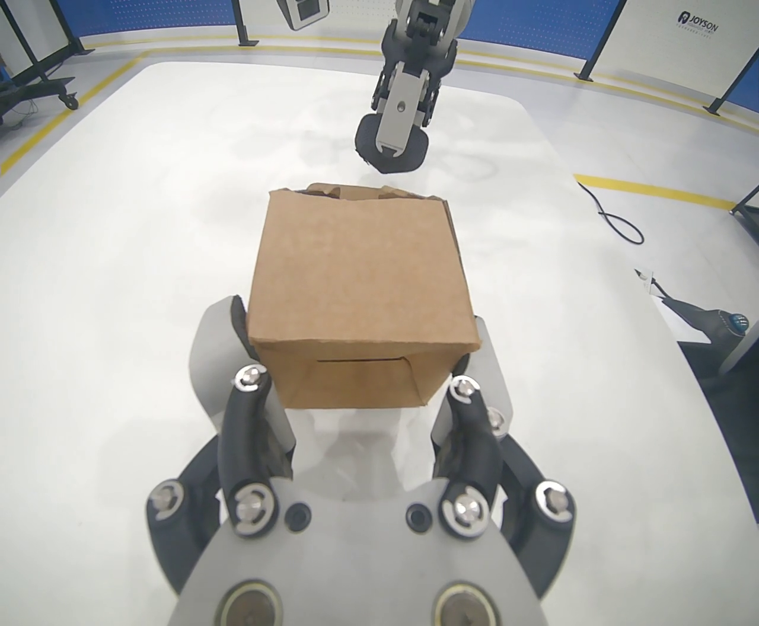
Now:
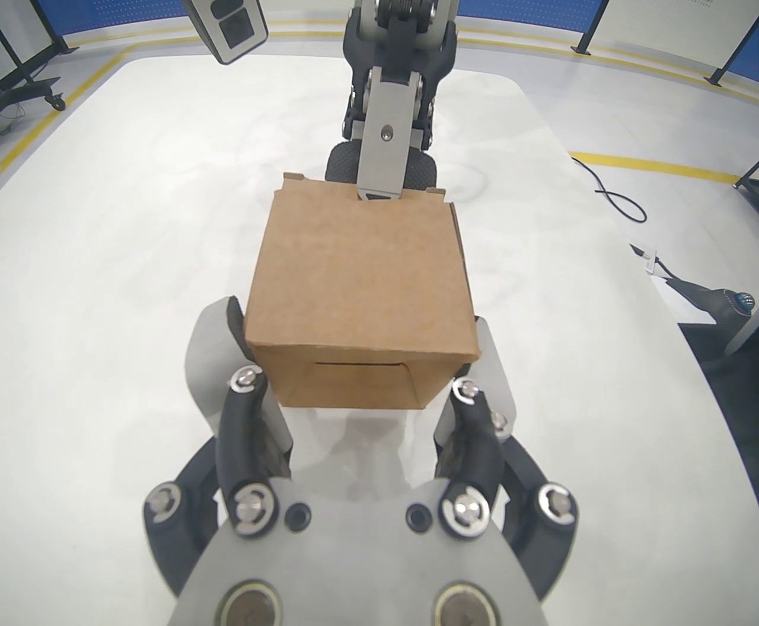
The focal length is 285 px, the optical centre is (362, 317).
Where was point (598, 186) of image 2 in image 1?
[597, 208]
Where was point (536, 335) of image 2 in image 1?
[535, 347]
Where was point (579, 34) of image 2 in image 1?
[582, 61]
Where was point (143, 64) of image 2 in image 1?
[159, 68]
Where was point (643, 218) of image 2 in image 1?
[640, 240]
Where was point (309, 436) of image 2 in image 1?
[309, 439]
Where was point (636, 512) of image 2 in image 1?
[632, 527]
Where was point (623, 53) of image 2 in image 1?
[626, 81]
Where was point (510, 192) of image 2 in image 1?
[512, 208]
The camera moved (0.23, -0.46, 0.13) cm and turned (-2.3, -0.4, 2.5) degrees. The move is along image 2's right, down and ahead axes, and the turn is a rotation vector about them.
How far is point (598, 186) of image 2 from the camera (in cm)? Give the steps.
Match in image 1: (597, 208)
Lens distortion: too large to triangulate
Estimated depth ≈ 124.1 cm
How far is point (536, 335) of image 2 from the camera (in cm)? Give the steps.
Match in image 1: (535, 347)
Lens distortion: small
Corrected for the turn = (535, 347) rotated by (2.3, 0.4, -2.5) degrees = (538, 328)
Shift in y = 328 - 335 = -7 px, too small to triangulate
Estimated depth ≈ 19.0 cm
